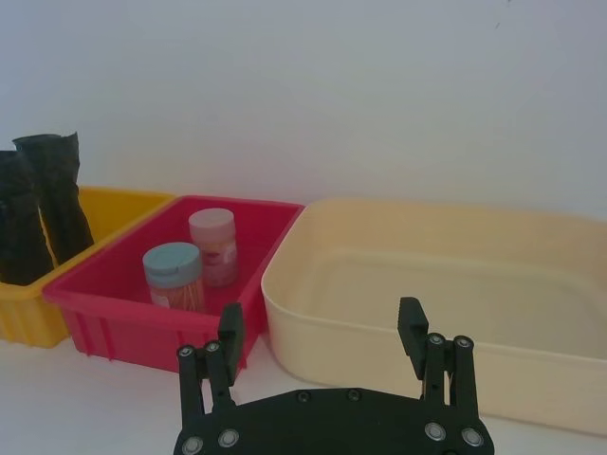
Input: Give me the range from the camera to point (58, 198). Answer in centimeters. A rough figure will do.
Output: ~43 centimeters
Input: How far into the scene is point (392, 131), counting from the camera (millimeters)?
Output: ~479 millimeters
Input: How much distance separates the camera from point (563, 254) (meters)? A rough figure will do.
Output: ~0.45 meters
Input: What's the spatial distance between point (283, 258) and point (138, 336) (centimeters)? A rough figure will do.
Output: ~15 centimeters
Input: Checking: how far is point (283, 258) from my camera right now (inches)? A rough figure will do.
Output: ~15 inches
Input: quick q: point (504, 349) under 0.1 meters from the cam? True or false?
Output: False
